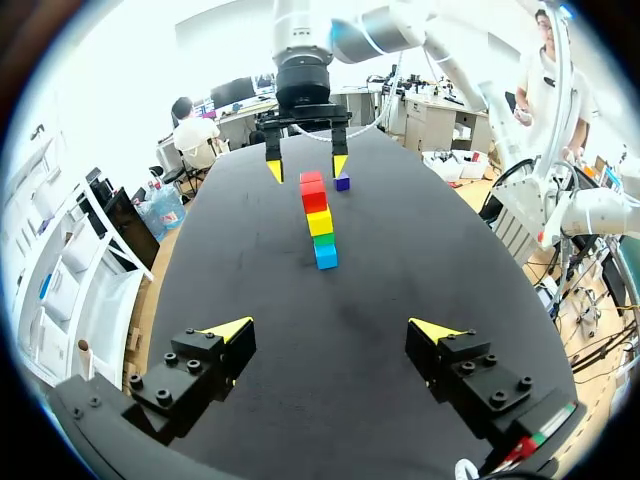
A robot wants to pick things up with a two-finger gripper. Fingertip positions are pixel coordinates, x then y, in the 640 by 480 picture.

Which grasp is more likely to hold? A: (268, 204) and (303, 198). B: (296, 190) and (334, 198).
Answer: B

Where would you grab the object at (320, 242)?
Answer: [[296, 208], [333, 201]]

